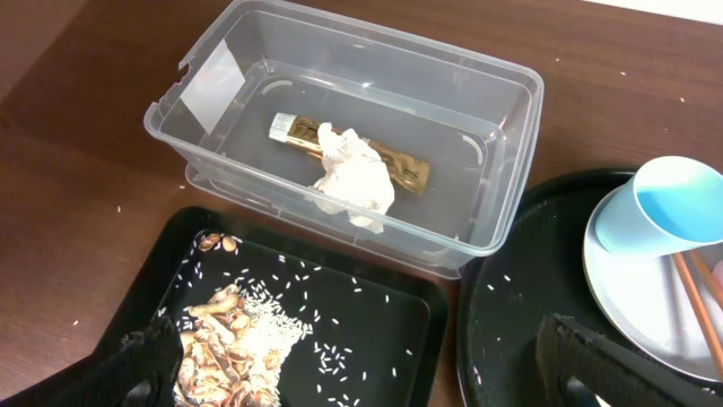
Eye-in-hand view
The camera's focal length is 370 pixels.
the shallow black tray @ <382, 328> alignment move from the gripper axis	Right by 1.9 cm / down by 17.8 cm.
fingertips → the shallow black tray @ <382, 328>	25.5 cm.
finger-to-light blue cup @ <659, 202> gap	35.4 cm.
